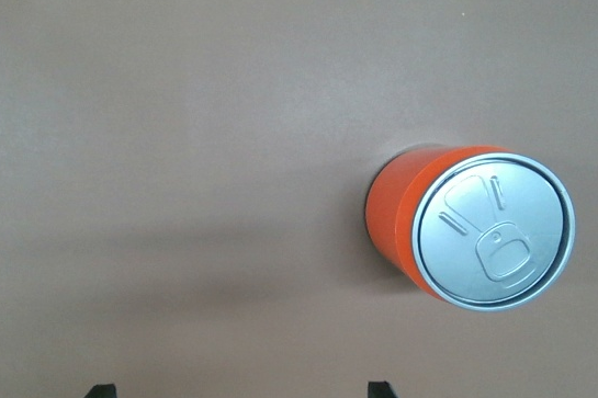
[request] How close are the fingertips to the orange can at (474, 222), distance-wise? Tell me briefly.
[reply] About 34.9 centimetres from the orange can at (474, 222).
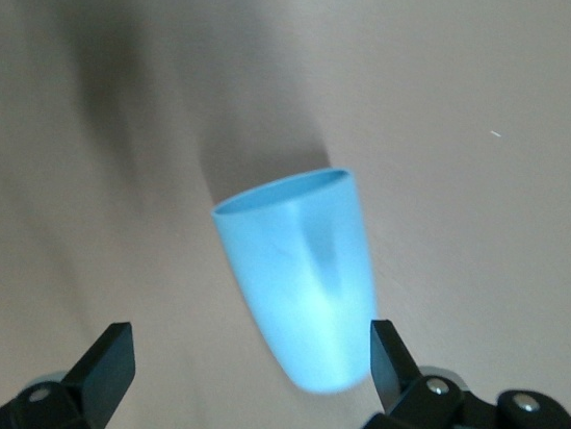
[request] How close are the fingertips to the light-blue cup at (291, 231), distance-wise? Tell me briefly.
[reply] About 5.2 centimetres from the light-blue cup at (291, 231).
